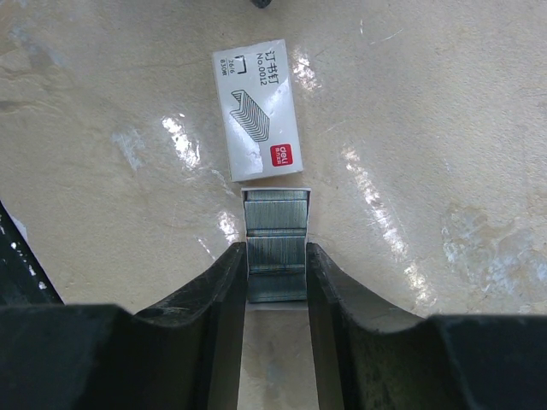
Seen from the camera, the staple box at pixel (256,111) lies at a depth of 136 mm.
The real-world distance between the staple box at pixel (256,111) and the staples at pixel (274,219) is approximately 45 mm.
From the viewpoint of this photo, pixel (497,293) is 156 mm away.
In camera coordinates, the staples at pixel (274,219) has a depth of 141 mm.
Seen from the camera, pixel (14,274) lies at a depth of 160 mm.
A straight line from pixel (326,236) to pixel (14,274) would be 151 mm long.
Pixel (326,236) has a depth from the camera of 157 mm.
